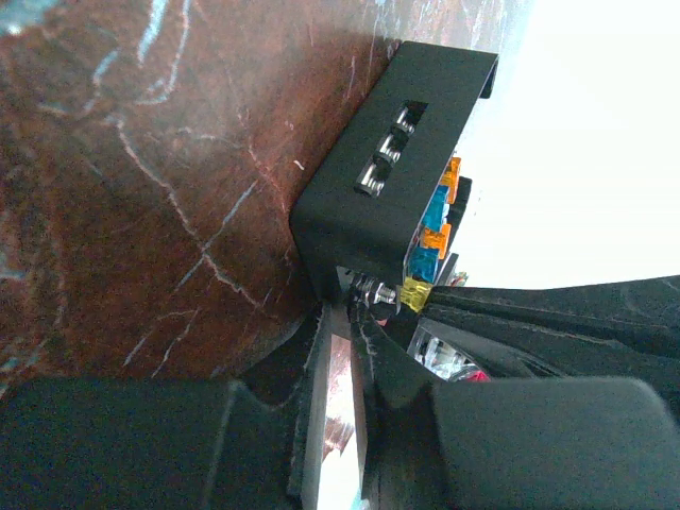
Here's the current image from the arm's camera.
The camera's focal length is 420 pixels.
**How much distance separates the camera from pixel x=511, y=56? Tell me briefly.**
The distance between the lens and pixel x=511, y=56 is 47 centimeters.

**Camera-wise, pixel x=494, y=146 or pixel x=649, y=290, which is closer? Tell me briefly.**
Of pixel x=494, y=146 and pixel x=649, y=290, the one in front from the camera's view is pixel x=649, y=290.

**Quick one: depth of pixel x=548, y=35? Tell me briefly.**
The depth of pixel x=548, y=35 is 57 centimeters.

**Let me check the distance from pixel x=494, y=146 to pixel x=548, y=35. Tell me briefly.**
Between pixel x=494, y=146 and pixel x=548, y=35, the distance is 16 centimeters.

**Judging by depth only, is pixel x=270, y=47 nearer to the viewer than pixel x=341, y=179? Write 1 for yes and 0 for no.**
1

